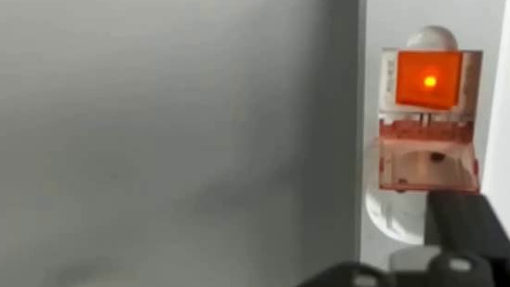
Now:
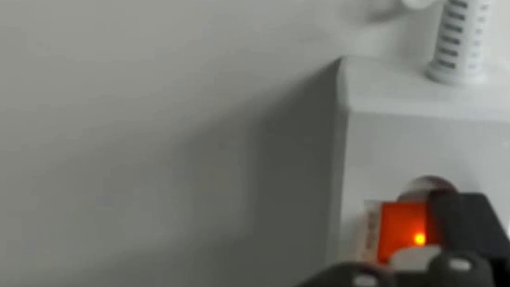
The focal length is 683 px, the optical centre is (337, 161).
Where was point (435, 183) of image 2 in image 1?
[438, 32]
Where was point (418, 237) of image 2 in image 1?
[428, 79]
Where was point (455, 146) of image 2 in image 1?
[451, 0]
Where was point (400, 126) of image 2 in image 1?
out of view
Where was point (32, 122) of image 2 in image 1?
[120, 12]
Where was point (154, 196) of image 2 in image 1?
[219, 69]
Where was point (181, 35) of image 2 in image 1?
out of view
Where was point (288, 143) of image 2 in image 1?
[323, 19]
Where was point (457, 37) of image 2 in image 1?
out of view
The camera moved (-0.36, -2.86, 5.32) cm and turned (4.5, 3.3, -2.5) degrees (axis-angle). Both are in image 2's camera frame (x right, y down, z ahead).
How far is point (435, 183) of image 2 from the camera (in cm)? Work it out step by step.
Same point in image 1: (438, 32)
Lens distortion: small
Without the rotation = (438, 32) rotated by (-4.5, -3.3, 2.5) degrees = (401, 91)
Shift in y = 91 - 183 = -92 px
Pixels from centre = 91 - 161 = -70 px
Depth = (focal length * move down - pixels from centre * move ahead) / shift = (683 * (-2.86) - (-70) * 5.32) / (-92) = (-1953.38 - (-372.4)) / (-92) = -1580.98 / (-92) = 17.2 cm
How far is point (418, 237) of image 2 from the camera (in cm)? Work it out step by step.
Same point in image 1: (428, 79)
Lens distortion: small
Without the rotation = (428, 79) rotated by (-4.5, -3.3, 2.5) degrees = (390, 136)
Shift in y = 136 - 237 = -101 px
Pixels from centre = 136 - 161 = -25 px
Depth = (focal length * move down - pixels from centre * move ahead) / shift = (683 * (-2.86) - (-25) * 5.32) / (-101) = (-1953.38 - (-133)) / (-101) = -1820.38 / (-101) = 18.0 cm
